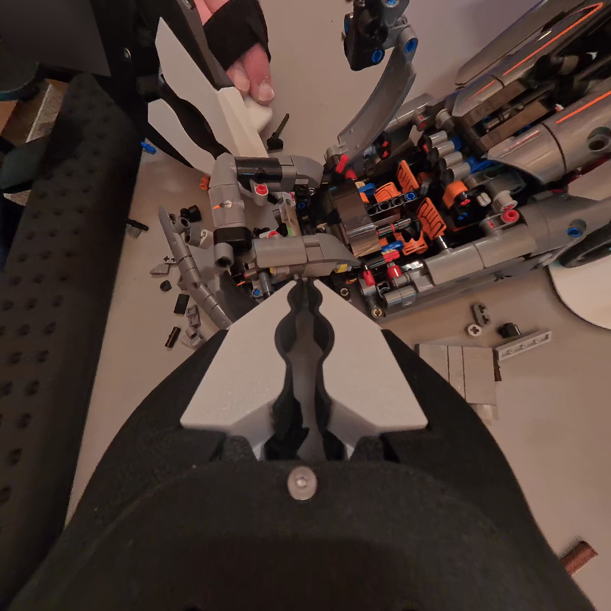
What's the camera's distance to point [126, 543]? Around 42 mm.
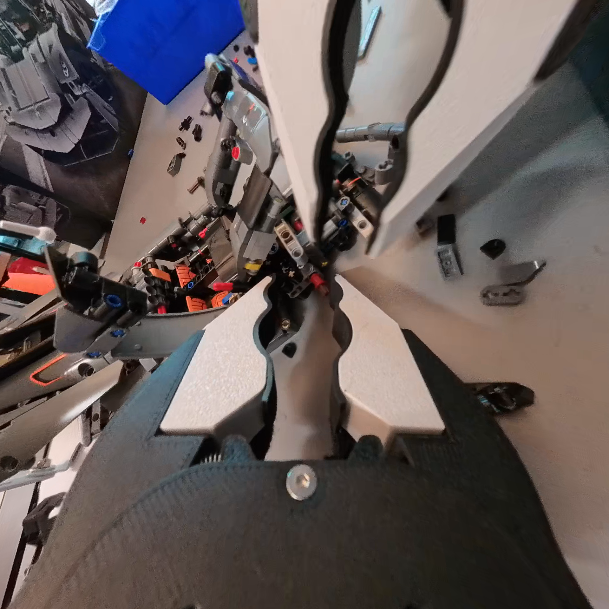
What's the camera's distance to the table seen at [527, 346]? Around 105 mm.
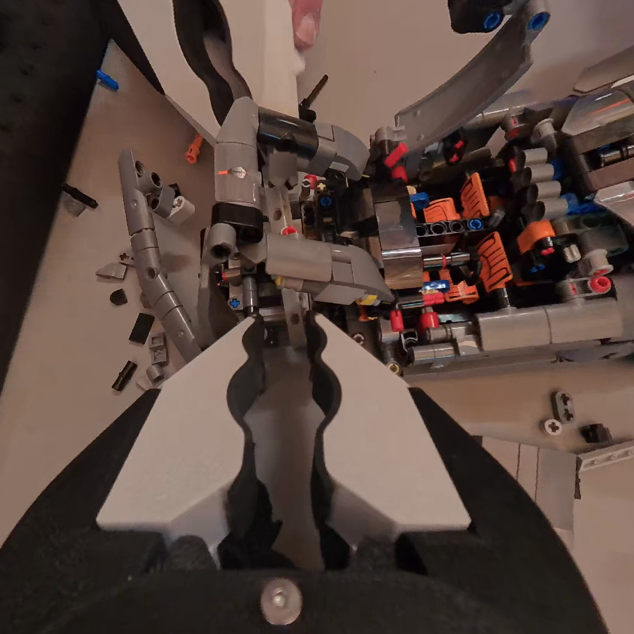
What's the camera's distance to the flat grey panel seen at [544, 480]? Around 160 mm.
